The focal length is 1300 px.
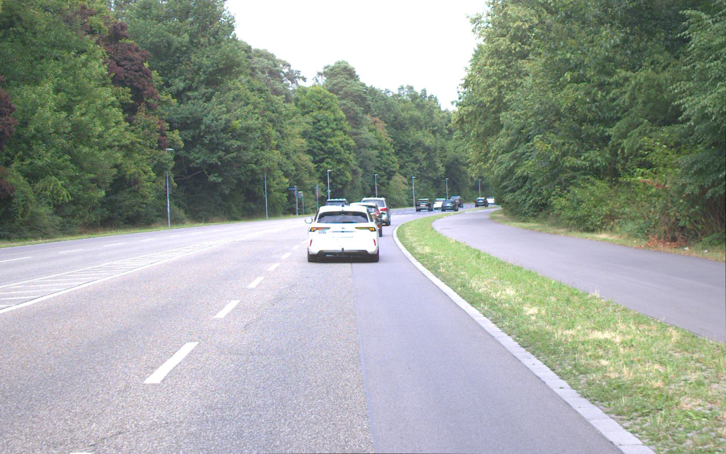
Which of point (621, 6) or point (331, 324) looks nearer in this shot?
point (331, 324)

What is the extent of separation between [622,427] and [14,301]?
12.6 metres

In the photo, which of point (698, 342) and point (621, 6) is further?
point (621, 6)

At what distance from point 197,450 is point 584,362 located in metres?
5.15

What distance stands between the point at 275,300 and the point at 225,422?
10.5m

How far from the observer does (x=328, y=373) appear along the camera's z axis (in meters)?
11.2

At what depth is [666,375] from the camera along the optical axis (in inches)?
427

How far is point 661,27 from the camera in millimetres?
47695

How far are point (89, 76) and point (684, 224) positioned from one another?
42918mm

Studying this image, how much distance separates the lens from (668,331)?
1393 cm

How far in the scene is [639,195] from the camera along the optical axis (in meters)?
43.6

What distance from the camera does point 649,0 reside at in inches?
1648

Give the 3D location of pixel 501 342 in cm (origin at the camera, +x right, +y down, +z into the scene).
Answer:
(152, 129, 1396)

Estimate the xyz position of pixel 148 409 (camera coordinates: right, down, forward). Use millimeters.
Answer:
(-1531, 1335, 9324)

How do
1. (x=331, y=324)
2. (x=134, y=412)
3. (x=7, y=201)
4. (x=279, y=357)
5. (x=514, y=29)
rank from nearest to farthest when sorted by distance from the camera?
(x=134, y=412) < (x=279, y=357) < (x=331, y=324) < (x=7, y=201) < (x=514, y=29)

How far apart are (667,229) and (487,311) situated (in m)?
19.1

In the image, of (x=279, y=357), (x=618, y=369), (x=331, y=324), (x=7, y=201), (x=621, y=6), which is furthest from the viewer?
(x=7, y=201)

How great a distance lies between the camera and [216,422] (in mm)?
8953

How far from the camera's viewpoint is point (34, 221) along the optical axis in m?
60.8

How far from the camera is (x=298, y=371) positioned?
11386 millimetres

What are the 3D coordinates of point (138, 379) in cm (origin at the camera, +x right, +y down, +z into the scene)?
(-187, 131, 1092)

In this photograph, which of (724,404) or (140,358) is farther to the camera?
(140,358)

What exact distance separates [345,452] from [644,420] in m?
2.35
